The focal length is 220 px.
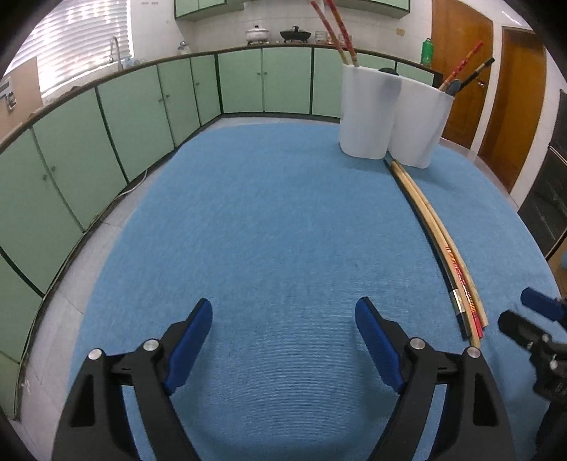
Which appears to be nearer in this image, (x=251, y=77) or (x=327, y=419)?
(x=327, y=419)

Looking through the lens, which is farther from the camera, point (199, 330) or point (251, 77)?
point (251, 77)

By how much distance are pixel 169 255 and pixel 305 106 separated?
2098 mm

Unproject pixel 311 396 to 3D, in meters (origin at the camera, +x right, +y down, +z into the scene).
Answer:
(0.015, 0.084, 0.095)

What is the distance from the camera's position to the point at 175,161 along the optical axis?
0.875 feet

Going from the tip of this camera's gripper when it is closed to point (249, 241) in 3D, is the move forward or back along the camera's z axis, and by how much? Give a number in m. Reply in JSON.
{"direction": "forward", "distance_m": 0.037}

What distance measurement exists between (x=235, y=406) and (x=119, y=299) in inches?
4.59

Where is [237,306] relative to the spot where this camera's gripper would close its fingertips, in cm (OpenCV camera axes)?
(-2.9, 0.6, 0.1)

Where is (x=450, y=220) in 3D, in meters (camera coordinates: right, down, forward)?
(0.183, -0.023, 0.186)

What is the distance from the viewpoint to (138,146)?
1.069 m

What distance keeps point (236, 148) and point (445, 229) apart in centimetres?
27.6

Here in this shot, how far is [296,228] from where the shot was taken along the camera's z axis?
17.7 cm

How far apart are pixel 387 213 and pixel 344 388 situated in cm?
15.6

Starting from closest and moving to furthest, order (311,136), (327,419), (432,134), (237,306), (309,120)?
(327,419), (237,306), (432,134), (311,136), (309,120)

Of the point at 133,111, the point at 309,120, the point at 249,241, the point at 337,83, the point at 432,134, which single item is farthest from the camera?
the point at 309,120

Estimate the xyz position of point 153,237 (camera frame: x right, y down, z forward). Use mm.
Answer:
(-116, -4, 170)

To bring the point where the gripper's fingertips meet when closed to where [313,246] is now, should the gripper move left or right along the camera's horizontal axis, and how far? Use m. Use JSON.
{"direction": "right", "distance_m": 0.022}

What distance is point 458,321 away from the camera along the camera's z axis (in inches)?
4.51

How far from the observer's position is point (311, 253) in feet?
0.525

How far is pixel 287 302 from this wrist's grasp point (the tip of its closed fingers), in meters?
0.006

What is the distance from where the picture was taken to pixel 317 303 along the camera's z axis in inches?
5.25

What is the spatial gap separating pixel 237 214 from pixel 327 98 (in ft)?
6.598

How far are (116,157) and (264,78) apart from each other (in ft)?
4.853

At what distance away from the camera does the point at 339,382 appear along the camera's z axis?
0.328 feet

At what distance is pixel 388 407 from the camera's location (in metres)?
0.086

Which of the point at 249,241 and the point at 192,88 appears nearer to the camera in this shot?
the point at 249,241

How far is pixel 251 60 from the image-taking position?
1492 mm
